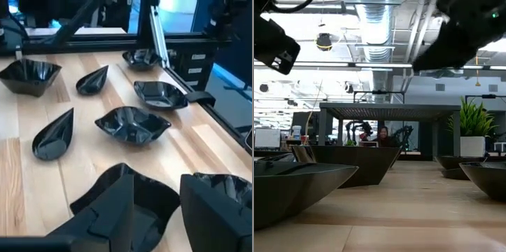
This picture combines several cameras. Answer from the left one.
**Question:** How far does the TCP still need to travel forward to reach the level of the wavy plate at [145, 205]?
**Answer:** 5.6 in

